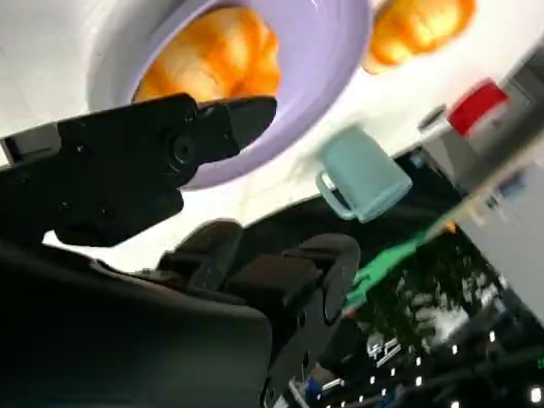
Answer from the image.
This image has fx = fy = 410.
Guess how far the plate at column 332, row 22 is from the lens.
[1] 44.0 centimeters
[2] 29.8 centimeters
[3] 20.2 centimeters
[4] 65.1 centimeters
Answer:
2
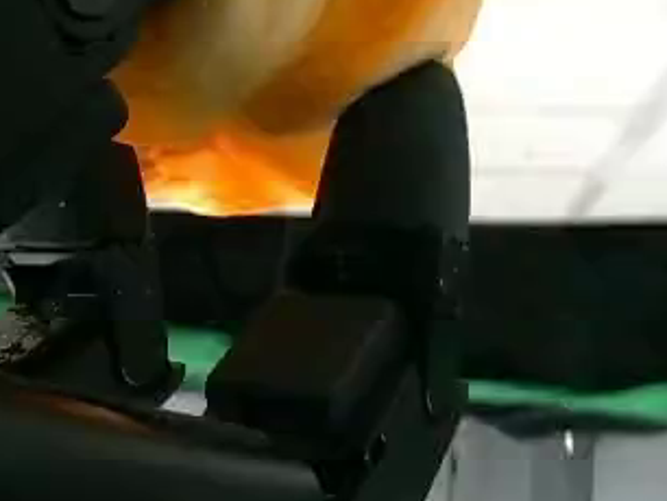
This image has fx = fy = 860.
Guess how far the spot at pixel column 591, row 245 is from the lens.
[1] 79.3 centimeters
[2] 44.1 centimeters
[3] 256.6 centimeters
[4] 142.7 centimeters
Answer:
1
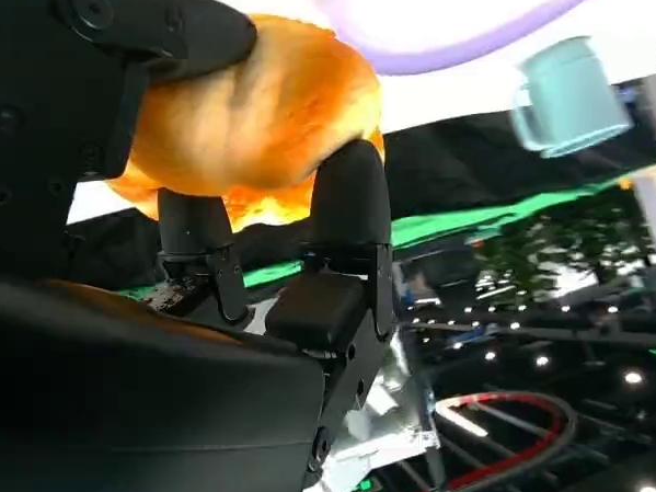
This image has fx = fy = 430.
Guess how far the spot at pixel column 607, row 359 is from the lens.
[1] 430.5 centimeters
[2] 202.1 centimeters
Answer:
1
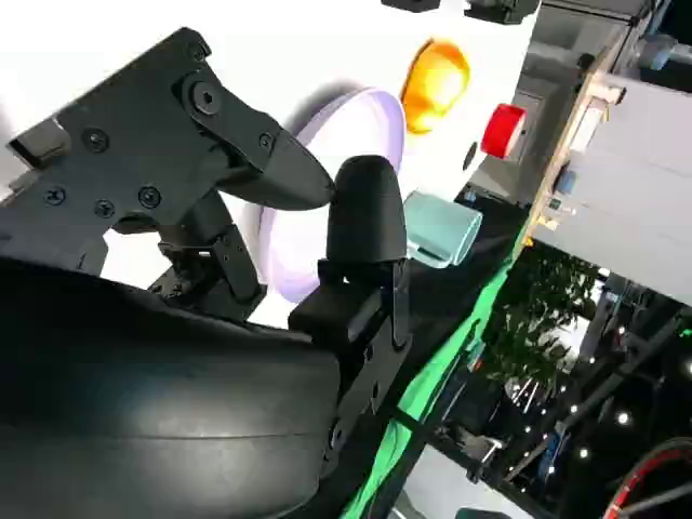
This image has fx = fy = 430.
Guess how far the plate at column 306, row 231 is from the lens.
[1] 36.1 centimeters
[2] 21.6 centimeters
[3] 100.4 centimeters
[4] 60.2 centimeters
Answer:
1
